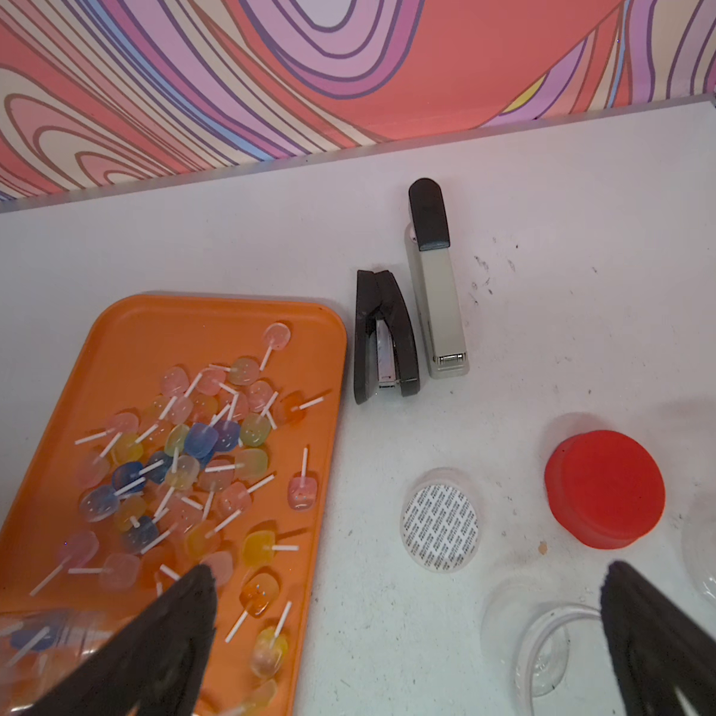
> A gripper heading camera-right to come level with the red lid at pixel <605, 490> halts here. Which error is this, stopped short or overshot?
stopped short
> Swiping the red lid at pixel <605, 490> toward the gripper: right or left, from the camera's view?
left
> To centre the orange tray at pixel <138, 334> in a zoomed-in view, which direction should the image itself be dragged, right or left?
right
